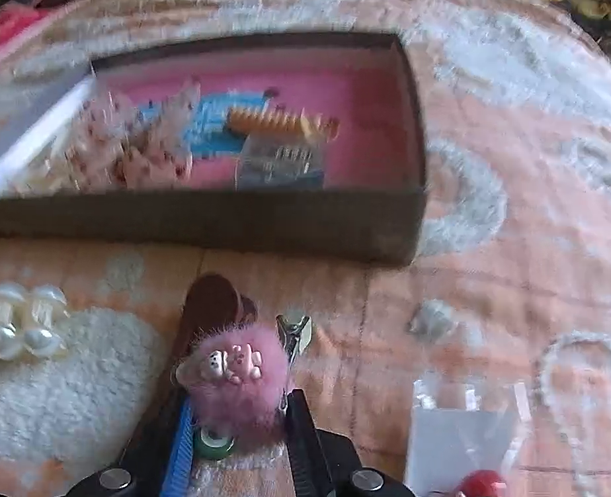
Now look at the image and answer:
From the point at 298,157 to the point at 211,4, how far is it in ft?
1.626

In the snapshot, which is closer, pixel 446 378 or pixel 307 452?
pixel 307 452

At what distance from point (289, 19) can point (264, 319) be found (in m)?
0.438

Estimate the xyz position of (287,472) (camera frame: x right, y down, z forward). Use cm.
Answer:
(-0.4, 7.9, 12.8)

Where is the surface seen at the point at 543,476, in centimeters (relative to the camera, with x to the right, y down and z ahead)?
(9.5, 8.0, 11.6)

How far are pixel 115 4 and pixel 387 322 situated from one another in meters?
0.823

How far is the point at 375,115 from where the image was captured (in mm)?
267

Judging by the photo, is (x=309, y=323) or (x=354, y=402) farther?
(x=309, y=323)

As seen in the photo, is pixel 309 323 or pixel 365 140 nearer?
pixel 309 323

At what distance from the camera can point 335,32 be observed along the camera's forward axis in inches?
12.37

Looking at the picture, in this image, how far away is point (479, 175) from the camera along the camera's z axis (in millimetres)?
221

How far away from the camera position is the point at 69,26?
23.56 inches

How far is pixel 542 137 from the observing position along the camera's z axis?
254 mm

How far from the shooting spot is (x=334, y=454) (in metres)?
0.083

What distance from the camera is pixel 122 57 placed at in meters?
0.346

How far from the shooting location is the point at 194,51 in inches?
13.32

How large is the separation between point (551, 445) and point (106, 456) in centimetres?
17.8

